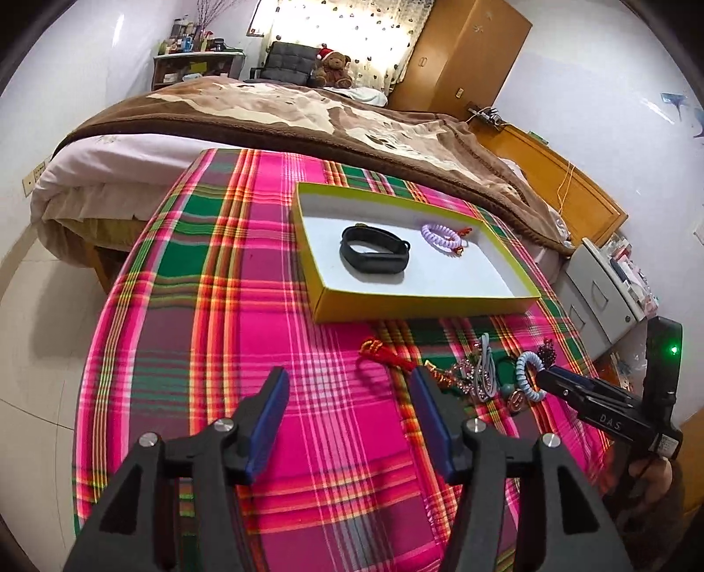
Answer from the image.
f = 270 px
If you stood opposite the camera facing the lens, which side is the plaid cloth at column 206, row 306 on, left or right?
right

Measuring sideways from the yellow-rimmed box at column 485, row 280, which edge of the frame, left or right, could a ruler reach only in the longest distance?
left

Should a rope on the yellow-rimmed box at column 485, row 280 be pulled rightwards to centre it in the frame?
no

